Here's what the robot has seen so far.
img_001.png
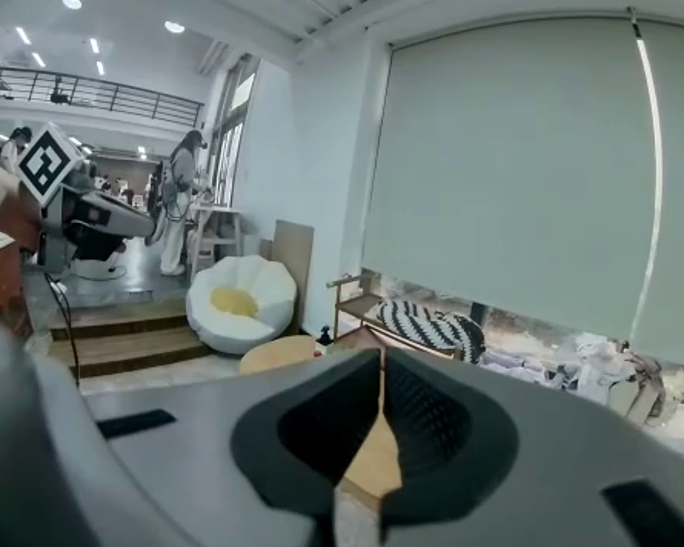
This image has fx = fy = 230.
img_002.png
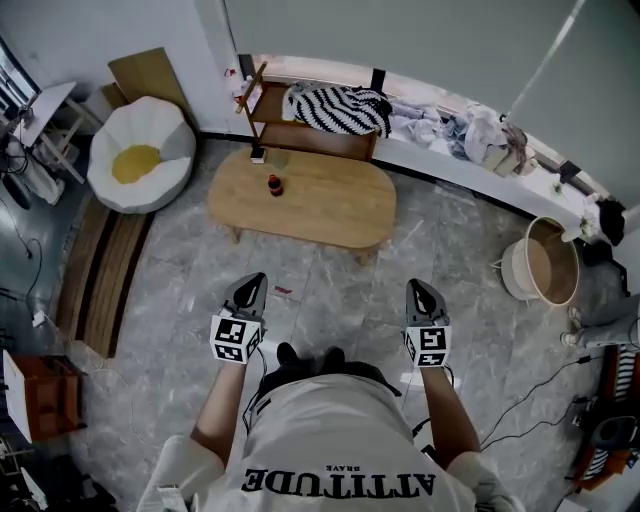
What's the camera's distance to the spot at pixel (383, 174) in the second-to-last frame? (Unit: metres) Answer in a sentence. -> The distance from the camera to the spot at pixel (383, 174) in the second-to-last frame is 1.55 metres.
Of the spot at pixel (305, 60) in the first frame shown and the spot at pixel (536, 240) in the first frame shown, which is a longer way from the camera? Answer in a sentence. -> In terms of distance to the camera, between the spot at pixel (305, 60) in the first frame shown and the spot at pixel (536, 240) in the first frame shown the larger belongs to the spot at pixel (305, 60) in the first frame shown.
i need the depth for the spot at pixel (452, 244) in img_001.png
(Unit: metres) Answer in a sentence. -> The spot at pixel (452, 244) in img_001.png is at a depth of 1.24 metres.
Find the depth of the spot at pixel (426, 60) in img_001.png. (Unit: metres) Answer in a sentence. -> In camera coordinates, the spot at pixel (426, 60) in img_001.png has a depth of 1.14 metres.
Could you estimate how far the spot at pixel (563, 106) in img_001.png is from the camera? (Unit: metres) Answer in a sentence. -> Along the camera's viewing axis, the spot at pixel (563, 106) in img_001.png is 0.65 metres out.
